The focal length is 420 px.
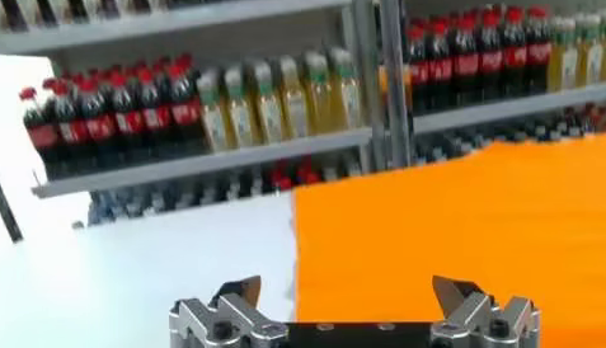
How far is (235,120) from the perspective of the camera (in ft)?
3.590

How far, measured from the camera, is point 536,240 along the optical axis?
0.397 metres

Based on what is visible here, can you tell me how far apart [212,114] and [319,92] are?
0.281 meters

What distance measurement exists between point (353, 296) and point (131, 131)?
881 millimetres

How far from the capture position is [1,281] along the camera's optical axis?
488 mm

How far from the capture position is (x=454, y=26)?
3.708 feet

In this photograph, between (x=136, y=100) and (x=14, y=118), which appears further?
(x=14, y=118)

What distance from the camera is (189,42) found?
1.329 meters

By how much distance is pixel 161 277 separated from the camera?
0.443 metres

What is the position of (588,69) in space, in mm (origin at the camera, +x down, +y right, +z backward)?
(-294, 802, -1138)

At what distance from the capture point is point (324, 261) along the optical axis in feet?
1.386

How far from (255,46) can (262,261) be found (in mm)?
1042

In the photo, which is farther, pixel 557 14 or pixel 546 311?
pixel 557 14

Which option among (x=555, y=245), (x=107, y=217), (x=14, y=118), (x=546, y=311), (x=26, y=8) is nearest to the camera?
(x=546, y=311)

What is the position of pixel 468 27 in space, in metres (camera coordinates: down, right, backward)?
(-0.388, 0.438, -1.094)

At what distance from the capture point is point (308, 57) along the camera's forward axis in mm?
1138

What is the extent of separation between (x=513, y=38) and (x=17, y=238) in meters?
1.359

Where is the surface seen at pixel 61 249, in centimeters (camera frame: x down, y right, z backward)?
(9.5, -30.3, -53.7)

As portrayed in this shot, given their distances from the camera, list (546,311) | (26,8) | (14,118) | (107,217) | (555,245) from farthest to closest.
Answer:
1. (14,118)
2. (107,217)
3. (26,8)
4. (555,245)
5. (546,311)

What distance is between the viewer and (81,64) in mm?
1339

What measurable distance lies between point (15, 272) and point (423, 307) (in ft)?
1.528

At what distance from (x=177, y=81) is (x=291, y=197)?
0.633 metres

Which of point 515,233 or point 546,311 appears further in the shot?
point 515,233
